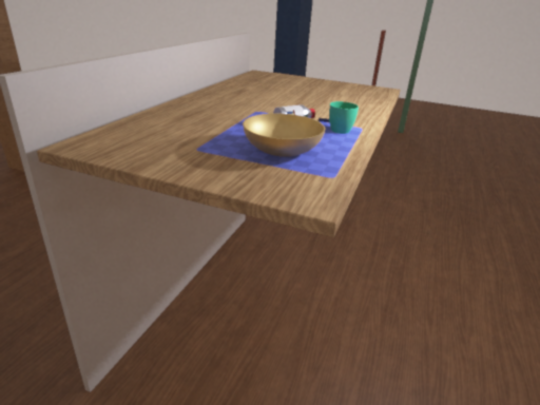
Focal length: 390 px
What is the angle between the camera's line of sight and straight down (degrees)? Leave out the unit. 61
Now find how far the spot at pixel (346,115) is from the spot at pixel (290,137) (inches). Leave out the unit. 6.8
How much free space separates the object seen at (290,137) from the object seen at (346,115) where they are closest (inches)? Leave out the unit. 4.1
